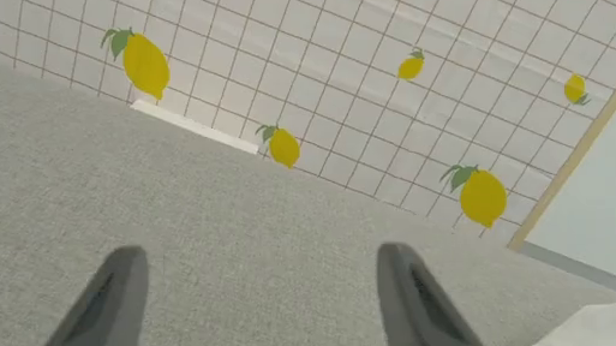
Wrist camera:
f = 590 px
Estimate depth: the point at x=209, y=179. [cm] ~40.9 centimeters.
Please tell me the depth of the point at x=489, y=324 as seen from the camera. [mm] ~365 millimeters.
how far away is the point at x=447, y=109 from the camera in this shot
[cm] ~95.8 centimeters.
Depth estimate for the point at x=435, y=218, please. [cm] ~103.2 centimeters.
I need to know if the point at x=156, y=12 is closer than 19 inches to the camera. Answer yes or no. No.
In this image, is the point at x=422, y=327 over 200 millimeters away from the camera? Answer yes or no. No.
